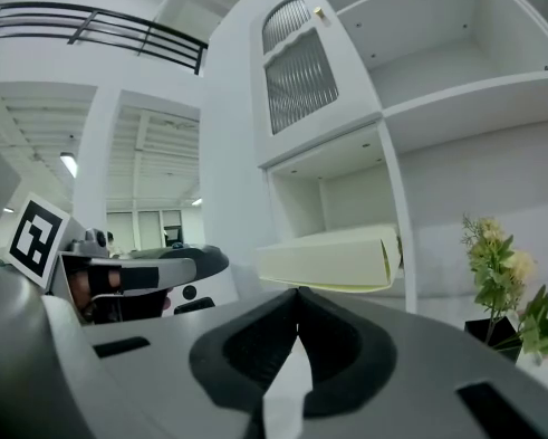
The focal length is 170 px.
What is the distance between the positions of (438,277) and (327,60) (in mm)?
595

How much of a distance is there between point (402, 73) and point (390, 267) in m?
0.569

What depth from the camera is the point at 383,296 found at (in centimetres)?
41.8

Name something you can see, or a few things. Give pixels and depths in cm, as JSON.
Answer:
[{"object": "cream box", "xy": [329, 258], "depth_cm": 20.8}]

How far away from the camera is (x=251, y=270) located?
91.5 cm

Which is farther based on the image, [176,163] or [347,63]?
[176,163]

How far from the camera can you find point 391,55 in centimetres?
29.2

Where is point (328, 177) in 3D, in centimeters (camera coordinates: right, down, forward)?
(16.8, -13.1, 49.3)

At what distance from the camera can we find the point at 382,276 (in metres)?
0.160

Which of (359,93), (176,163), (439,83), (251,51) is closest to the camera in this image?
(359,93)

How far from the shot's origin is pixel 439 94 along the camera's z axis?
0.432 feet

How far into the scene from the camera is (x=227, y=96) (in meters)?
1.035

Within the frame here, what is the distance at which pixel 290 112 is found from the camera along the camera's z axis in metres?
0.323

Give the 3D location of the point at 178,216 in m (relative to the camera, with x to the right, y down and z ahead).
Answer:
(-3.397, -0.071, 5.728)

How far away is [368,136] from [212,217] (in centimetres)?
117.7

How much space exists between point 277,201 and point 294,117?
0.192 m

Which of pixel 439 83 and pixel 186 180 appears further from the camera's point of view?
pixel 186 180

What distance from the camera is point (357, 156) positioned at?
0.329 metres
